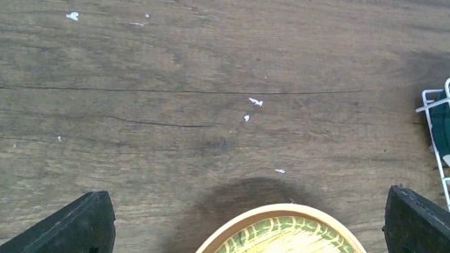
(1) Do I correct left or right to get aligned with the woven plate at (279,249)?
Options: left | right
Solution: right
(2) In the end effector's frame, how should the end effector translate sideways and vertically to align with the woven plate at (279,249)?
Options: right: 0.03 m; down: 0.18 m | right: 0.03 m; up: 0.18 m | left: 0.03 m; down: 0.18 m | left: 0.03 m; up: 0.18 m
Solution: right: 0.03 m; down: 0.18 m
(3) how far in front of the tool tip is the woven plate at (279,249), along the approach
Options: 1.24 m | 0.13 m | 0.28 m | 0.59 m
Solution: 0.13 m
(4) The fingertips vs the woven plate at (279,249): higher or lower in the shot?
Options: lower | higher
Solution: higher
